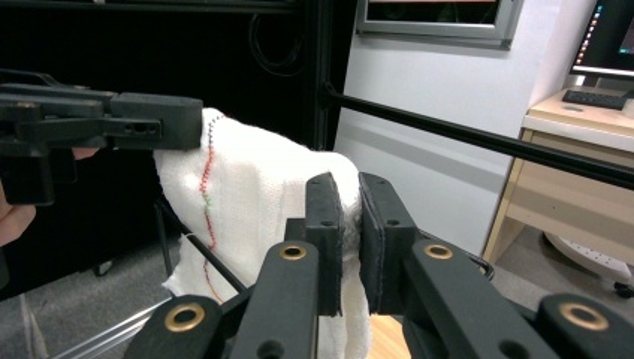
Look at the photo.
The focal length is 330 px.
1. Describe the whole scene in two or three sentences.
A black two-jawed gripper pinches a white cloth with a line of coloured stitching, while another black gripper holds the cloth on the left. Behind them are a black frame, a dark area and a pale wall. On the right there is a light wooden desk with a keyboard and part of a monitor.
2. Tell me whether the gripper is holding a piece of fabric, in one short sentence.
Yes, the gripper is holding a piece of fabric.
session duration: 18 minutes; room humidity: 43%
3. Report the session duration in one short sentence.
The session duration is 18 minutes.
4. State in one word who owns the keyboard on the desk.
Unknown
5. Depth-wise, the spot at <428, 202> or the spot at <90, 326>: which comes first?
The spot at <90, 326>.
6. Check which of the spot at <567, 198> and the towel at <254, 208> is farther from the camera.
The spot at <567, 198>.
